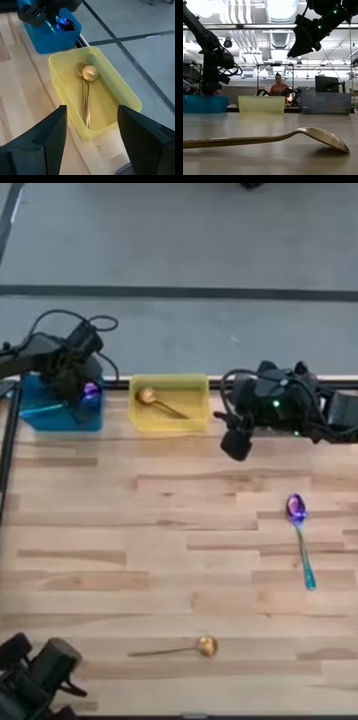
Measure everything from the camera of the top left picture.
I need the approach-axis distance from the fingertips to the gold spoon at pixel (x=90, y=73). approximately 27.0 centimetres
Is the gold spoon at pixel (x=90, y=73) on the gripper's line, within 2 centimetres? no
